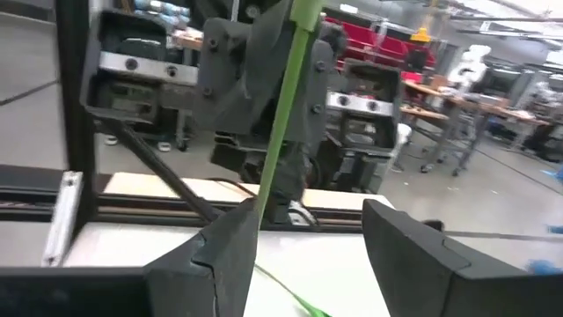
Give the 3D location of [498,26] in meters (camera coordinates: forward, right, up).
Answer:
(4.770, 3.652, 2.256)

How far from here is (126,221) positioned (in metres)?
0.52

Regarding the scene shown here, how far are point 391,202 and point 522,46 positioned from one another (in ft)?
13.94

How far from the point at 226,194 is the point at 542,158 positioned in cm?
633.5

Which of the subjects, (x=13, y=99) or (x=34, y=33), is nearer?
(x=13, y=99)

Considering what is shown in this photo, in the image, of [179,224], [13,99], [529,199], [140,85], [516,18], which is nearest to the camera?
[140,85]

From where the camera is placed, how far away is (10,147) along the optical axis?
6.800 feet

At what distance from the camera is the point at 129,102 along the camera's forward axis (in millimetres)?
147

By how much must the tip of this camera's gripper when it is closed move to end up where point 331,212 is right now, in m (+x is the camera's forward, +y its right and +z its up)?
(0.584, 0.107, -0.110)

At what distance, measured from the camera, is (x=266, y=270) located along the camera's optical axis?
1.648 feet

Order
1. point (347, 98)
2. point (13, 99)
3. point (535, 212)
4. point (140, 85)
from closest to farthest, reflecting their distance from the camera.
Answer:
point (140, 85)
point (347, 98)
point (13, 99)
point (535, 212)

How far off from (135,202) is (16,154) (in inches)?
85.77

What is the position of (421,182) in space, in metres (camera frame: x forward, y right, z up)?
(3.310, 1.623, -0.266)

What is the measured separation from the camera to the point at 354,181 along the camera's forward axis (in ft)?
7.79

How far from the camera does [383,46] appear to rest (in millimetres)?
4069

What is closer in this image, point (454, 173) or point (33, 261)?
point (33, 261)

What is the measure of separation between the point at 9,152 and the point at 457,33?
6.16 meters

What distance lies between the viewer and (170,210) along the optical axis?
0.57m

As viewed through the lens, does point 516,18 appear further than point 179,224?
Yes

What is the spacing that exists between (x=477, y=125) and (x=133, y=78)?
4.44 meters

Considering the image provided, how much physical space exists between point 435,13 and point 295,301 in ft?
18.38

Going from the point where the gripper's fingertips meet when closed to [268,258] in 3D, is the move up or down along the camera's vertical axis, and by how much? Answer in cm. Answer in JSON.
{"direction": "down", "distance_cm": 16.5}

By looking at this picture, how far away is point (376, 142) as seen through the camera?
0.586ft

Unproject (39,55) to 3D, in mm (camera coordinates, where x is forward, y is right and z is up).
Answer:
(4153, -3602, 1547)

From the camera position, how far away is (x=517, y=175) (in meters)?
4.41

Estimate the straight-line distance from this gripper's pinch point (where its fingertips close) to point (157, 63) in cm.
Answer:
10.7

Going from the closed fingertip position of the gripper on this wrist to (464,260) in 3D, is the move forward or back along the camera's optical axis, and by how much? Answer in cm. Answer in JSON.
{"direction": "back", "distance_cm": 4.7}
